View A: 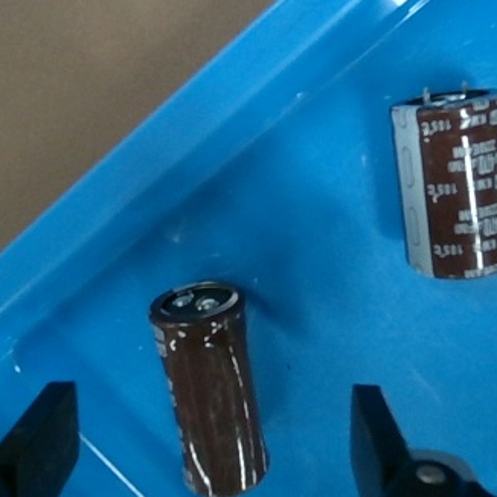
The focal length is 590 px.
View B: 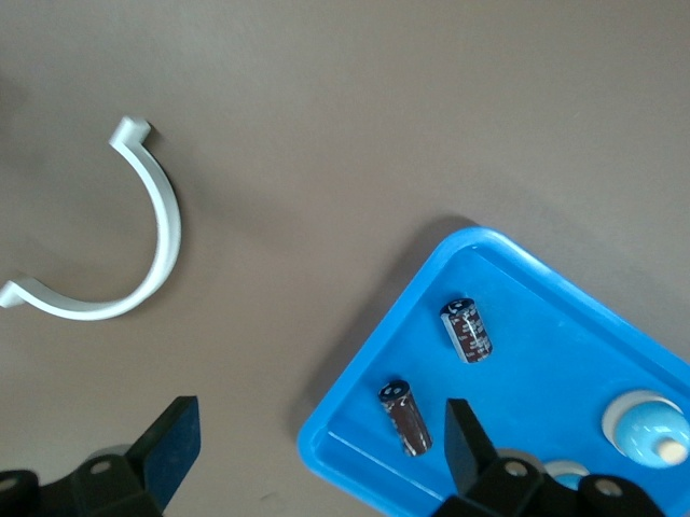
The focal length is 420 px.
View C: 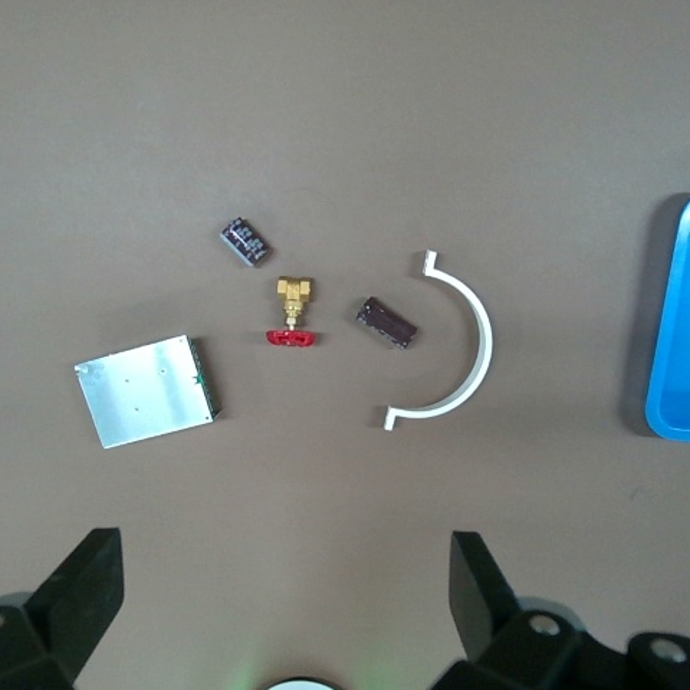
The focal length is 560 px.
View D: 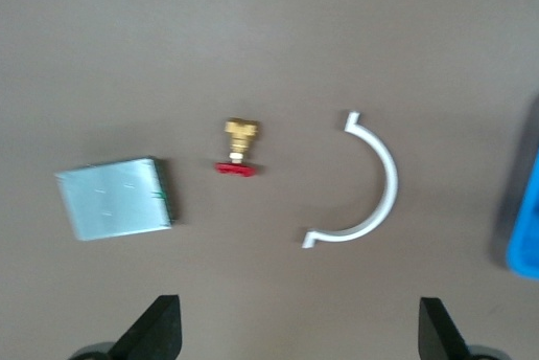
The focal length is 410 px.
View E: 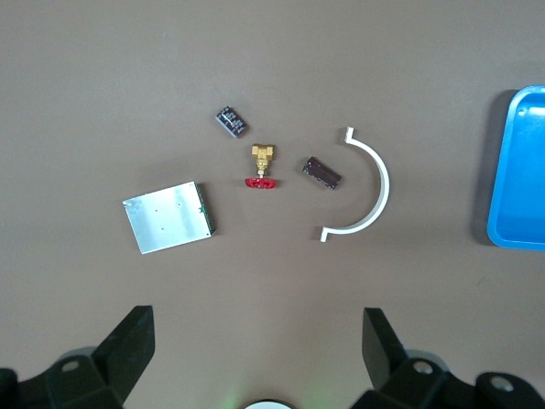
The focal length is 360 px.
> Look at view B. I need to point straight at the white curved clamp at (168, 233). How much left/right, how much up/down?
Left by 0.132 m, then up by 0.071 m
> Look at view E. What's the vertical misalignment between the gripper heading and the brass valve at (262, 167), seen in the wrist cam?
Up by 0.067 m
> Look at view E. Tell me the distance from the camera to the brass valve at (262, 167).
0.590 m
